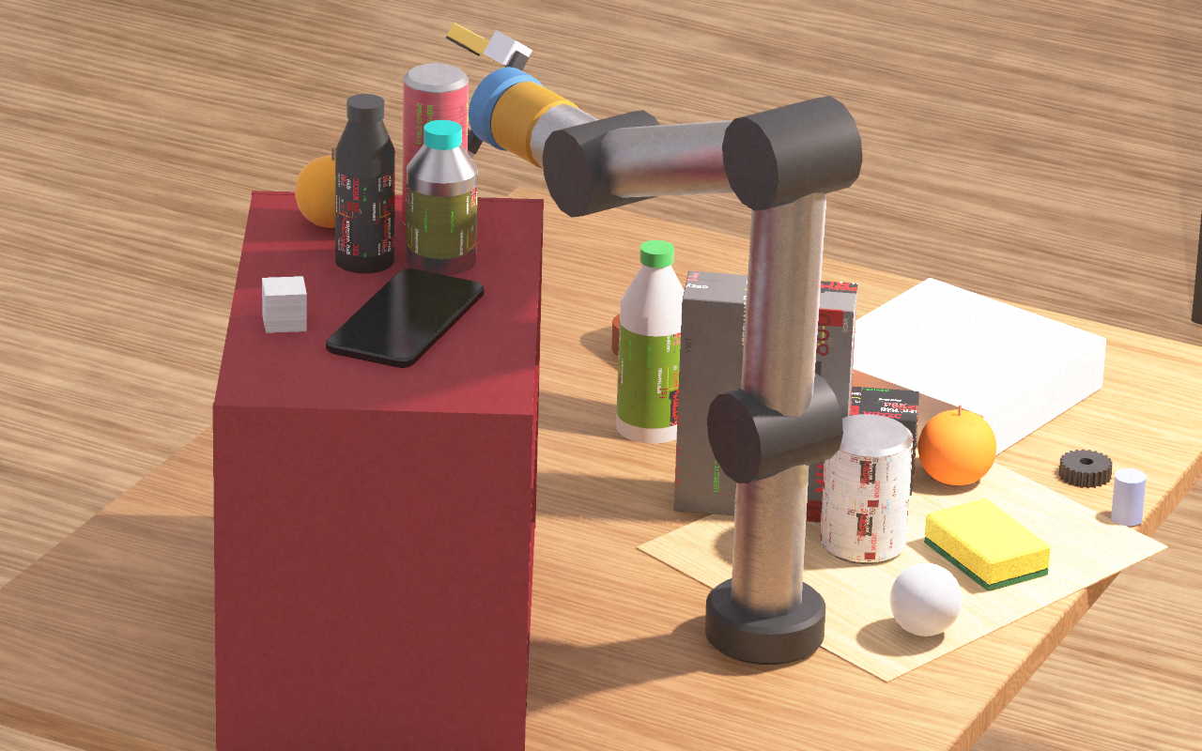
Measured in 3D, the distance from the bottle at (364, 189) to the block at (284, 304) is thirteen centimetres.
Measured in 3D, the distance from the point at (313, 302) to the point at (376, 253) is eight centimetres.
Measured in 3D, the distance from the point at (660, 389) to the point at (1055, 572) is forty-one centimetres.
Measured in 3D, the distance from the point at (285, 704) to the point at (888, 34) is three hundred twenty-nine centimetres.
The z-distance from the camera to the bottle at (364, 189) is three hundred seventy-seven centimetres.
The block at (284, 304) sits three hundred sixty-nine centimetres from the camera.
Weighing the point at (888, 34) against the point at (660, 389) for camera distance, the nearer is the point at (660, 389).
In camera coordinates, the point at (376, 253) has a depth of three hundred eighty centimetres.
